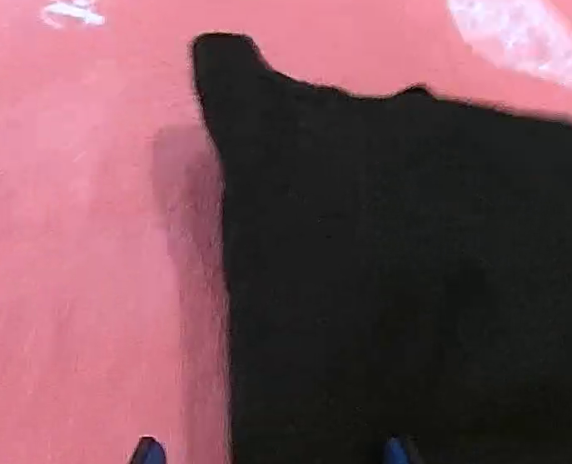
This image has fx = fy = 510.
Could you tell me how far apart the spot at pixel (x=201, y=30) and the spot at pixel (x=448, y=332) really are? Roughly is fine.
approx. 161 mm

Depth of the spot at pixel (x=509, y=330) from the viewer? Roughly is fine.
approx. 146 mm

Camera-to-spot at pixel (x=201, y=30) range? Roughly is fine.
approx. 214 mm

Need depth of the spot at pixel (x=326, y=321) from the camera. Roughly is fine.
approx. 142 mm

